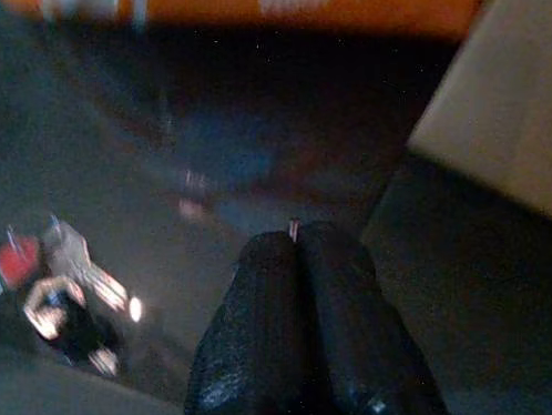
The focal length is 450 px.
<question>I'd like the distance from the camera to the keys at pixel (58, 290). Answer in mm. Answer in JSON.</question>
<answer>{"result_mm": 186}</answer>
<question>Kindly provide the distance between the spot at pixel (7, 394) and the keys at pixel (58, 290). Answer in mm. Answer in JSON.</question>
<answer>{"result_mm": 45}</answer>
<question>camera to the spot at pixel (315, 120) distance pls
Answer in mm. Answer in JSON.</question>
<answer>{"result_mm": 225}</answer>
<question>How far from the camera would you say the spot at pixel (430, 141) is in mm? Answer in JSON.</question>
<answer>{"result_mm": 199}</answer>
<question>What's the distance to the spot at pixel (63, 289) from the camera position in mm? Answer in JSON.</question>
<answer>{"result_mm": 186}</answer>
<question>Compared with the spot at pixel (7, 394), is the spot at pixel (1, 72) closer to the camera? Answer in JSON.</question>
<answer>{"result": false}</answer>
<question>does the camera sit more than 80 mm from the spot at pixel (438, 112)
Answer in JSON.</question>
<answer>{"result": true}</answer>
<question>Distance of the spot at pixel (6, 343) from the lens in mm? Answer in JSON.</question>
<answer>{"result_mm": 184}</answer>
